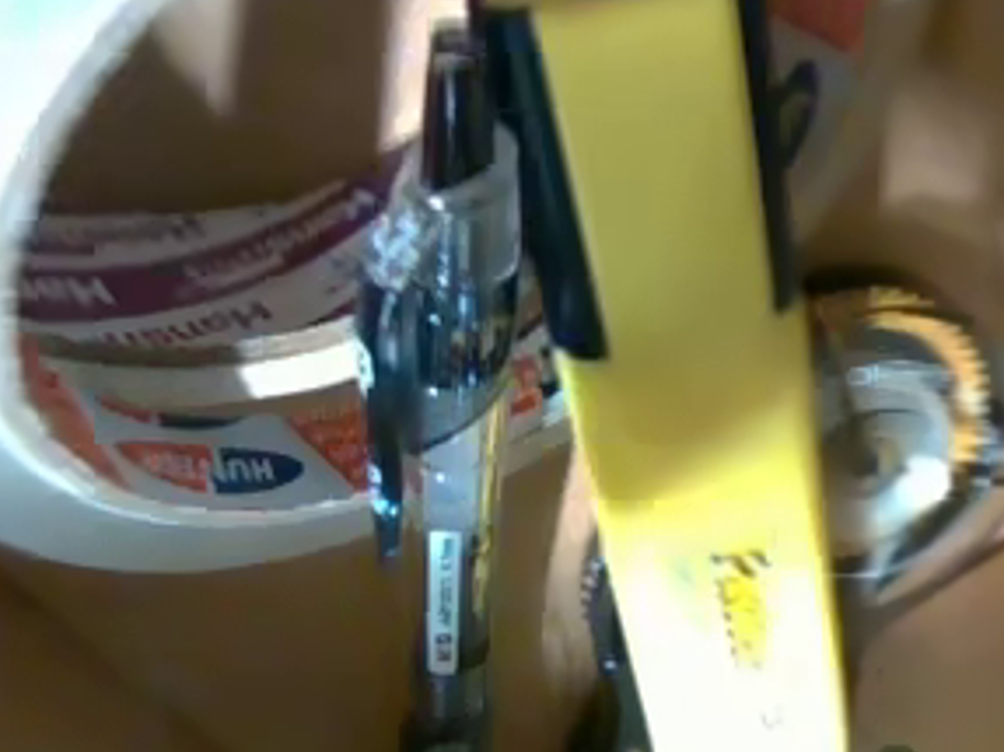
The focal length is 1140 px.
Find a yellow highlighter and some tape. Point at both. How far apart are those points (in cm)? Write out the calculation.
Yellow highlighter: at (627, 47), depth ~ 8.2 cm
Tape: at (176, 302), depth ~ 11.3 cm
Gap across the image ~ 4.9 cm
Depth gap = 11.3 - 8.2 = 3.1 cm
Straight-line distance = sqrt(gap across the image**2 + depth gap**2) = sqrt(4.9**2 + 3.1**2) = 5.8 cm
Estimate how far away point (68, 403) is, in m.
0.093
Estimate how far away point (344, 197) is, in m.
0.129
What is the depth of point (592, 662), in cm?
17.2
